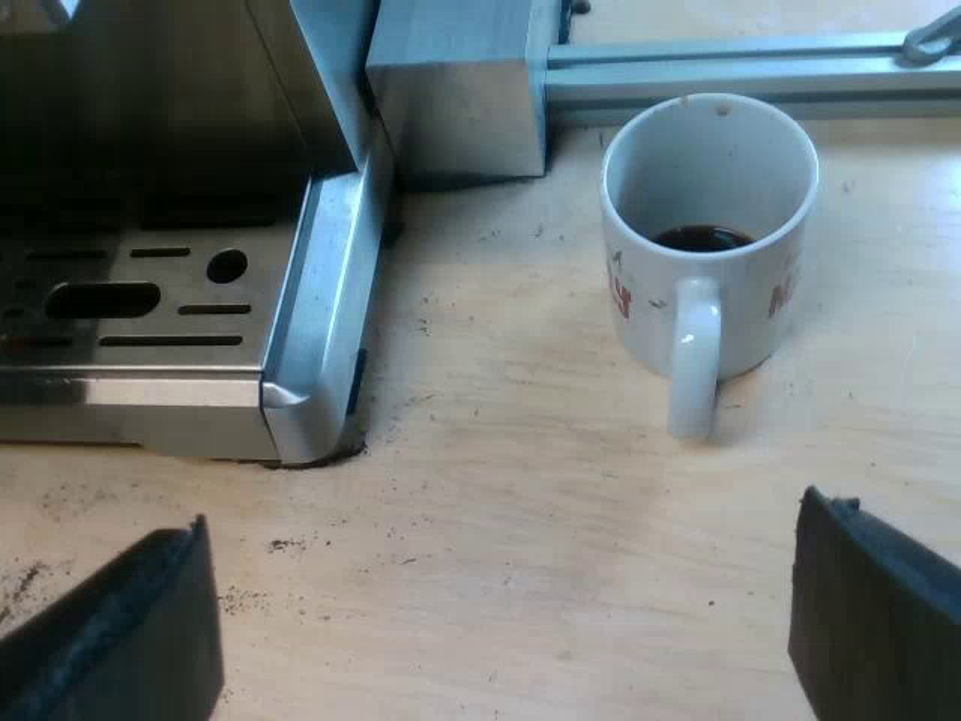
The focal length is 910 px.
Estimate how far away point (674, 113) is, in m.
0.380
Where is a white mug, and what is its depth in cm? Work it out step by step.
Location: (723, 161)
Edges: (667, 376), (727, 96)
Apparent size = √((727 − 667)² + (376 − 96)²) = 286 px
Physical size ≈ 12.0 cm
Depth = focal length × physical size ÷ apparent size = 910 × 12.0 ÷ 286 = 38.2 cm
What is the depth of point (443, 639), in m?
0.377
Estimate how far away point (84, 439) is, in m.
0.425
